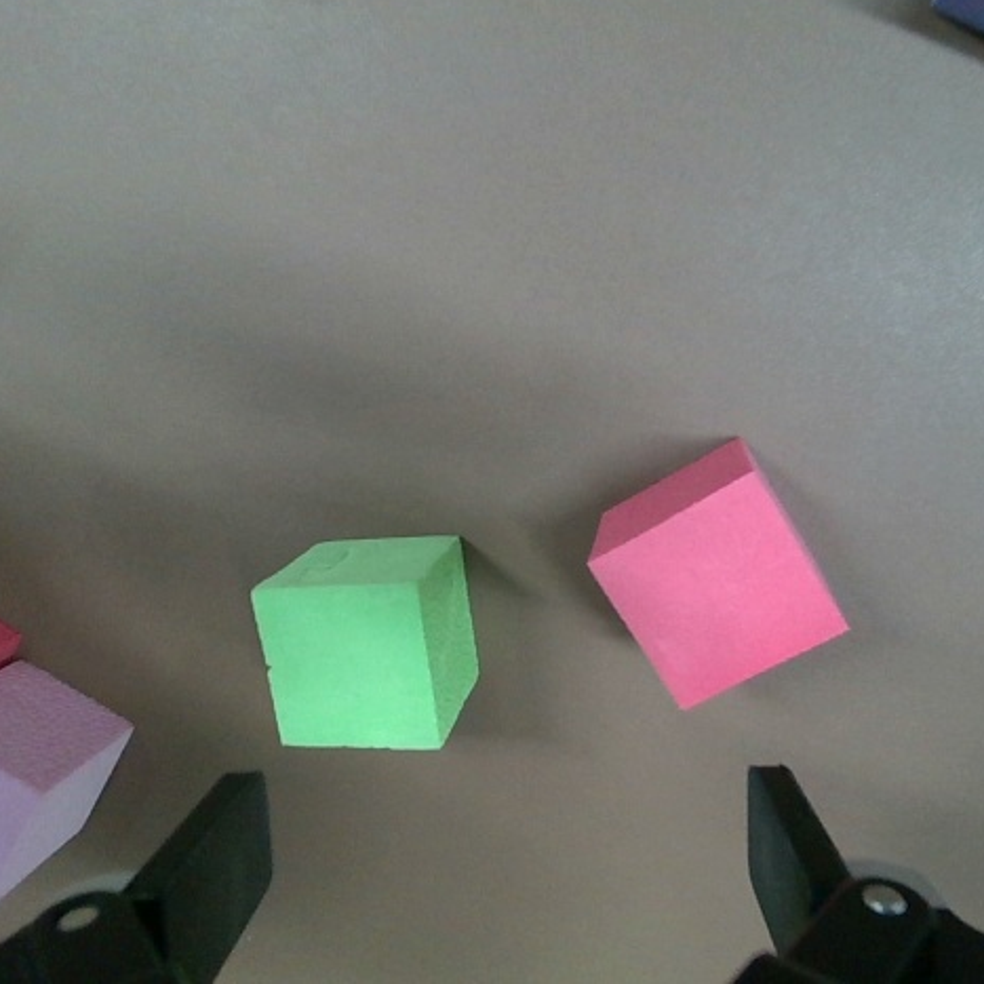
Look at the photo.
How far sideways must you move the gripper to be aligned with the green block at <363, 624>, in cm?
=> About 5.4 centimetres left.
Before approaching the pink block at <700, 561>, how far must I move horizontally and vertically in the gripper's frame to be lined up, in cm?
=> Move 5.4 centimetres right and 2.4 centimetres up.
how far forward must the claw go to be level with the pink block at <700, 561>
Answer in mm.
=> The pink block at <700, 561>: 92 millimetres.
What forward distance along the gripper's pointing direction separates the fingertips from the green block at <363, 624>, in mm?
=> 108 millimetres.
